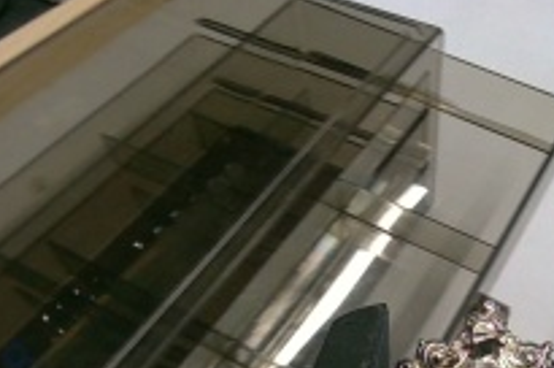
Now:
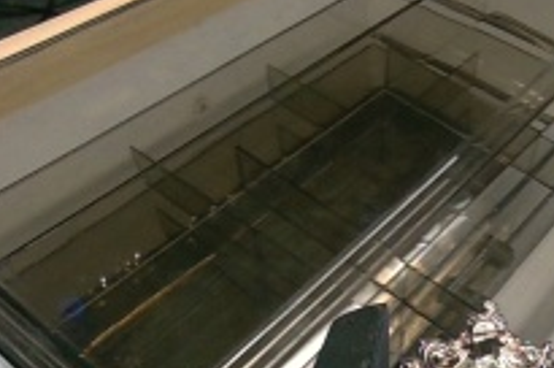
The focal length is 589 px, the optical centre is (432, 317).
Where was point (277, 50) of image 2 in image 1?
[107, 117]
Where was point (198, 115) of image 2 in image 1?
[36, 194]
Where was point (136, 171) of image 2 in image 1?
out of view
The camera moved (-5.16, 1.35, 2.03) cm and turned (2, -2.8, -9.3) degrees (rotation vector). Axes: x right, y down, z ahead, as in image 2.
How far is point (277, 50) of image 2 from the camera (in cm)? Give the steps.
Same point in image 1: (107, 117)
Lens distortion: small
With the camera's turn undone = (107, 117) rotated by (-2, 2.8, 9.3) degrees = (180, 98)
Shift in x = 180 − 277 = -97 px
Pixels from centre = 180 − 432 = -252 px
Depth = (focal length × move right − pixels from centre × move ahead) / shift = (589 × (-5.16) − (-252) × 2.03) / (-97) = (-3039.24 − (-511.56)) / (-97) = -2527.68 / (-97) = 26.1 cm
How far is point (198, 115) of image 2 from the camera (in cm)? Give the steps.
Same point in image 1: (36, 194)
Lens distortion: small
With the camera's turn undone = (36, 194) rotated by (-2, 2.8, 9.3) degrees = (102, 161)
Shift in x = 102 − 198 = -96 px
Pixels from centre = 102 − 432 = -330 px
Depth = (focal length × move right − pixels from centre × move ahead) / shift = (589 × (-5.16) − (-330) × 2.03) / (-96) = (-3039.24 − (-669.9)) / (-96) = -2369.34 / (-96) = 24.7 cm
